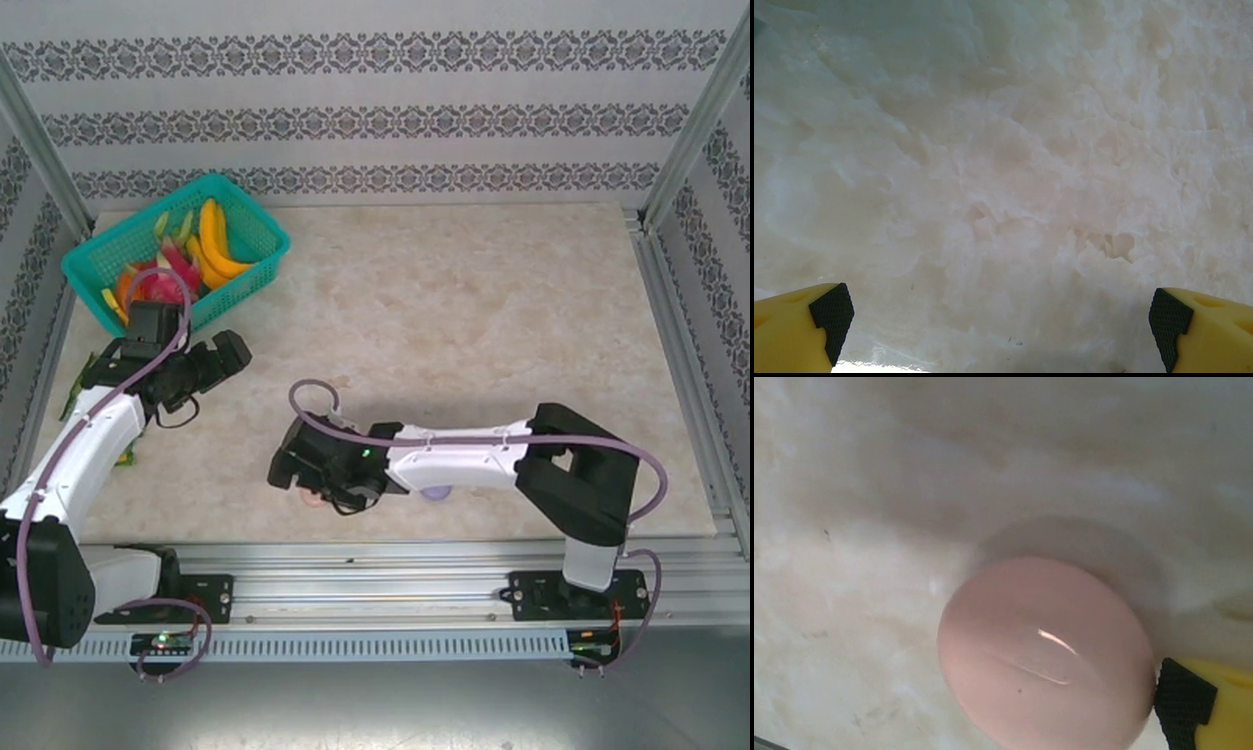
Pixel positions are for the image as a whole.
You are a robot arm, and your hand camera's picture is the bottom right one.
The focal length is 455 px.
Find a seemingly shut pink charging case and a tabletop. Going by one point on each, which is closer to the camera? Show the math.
Seemingly shut pink charging case: at (1047, 658), depth ≈ 10.1 cm
Tabletop: at (802, 460), depth ≈ 13.7 cm
Comparison: 10.1 < 13.7
Answer: seemingly shut pink charging case
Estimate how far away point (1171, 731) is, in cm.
8.8
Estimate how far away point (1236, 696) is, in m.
0.072
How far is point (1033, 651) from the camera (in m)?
0.102
